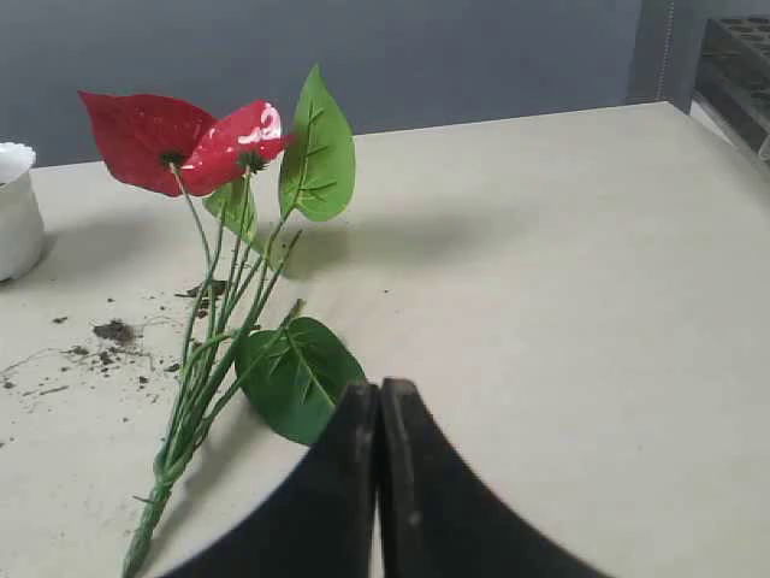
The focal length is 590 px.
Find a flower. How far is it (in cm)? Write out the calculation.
Location: (142, 131)
Endpoints: (96, 142), (280, 151)
Size in pixels = √((280 - 96)² + (151 - 142)²) = 184 px
True size ≈ 14.1 cm
Depth = focal length · true size / size in pixels = 590 · 14.1 / 184 = 45.2 cm
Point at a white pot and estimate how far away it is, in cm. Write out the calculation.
Location: (19, 213)
Endpoints: (22, 145), (22, 275)
Size in pixels = 275 - 145 = 130 px
True size ≈ 10.8 cm
Depth = focal length · true size / size in pixels = 590 · 10.8 / 130 = 49.0 cm
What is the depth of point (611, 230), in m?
0.481
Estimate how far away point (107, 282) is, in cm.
47.4
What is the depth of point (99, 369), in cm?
39.4
